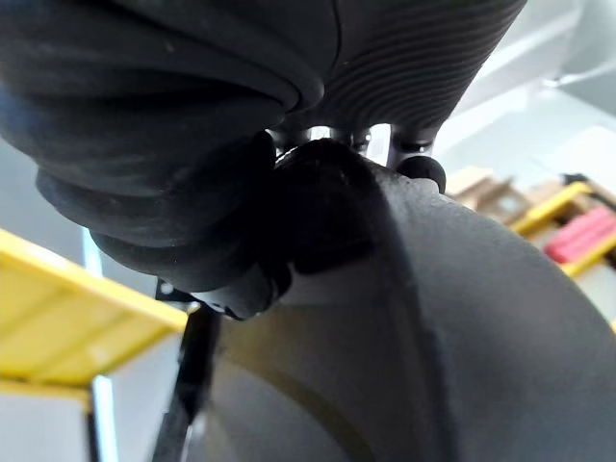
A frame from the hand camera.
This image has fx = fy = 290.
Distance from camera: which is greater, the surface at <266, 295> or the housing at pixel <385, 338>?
Looks like the surface at <266, 295>.
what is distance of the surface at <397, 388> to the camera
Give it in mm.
Depth: 64 mm.
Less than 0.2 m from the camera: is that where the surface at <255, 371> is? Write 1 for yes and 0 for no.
1
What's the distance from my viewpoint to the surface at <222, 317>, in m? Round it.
The surface at <222, 317> sits about 0.12 m away.
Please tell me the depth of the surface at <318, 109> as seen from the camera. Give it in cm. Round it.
The depth is 9 cm.
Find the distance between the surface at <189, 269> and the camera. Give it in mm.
Close to 74 mm.
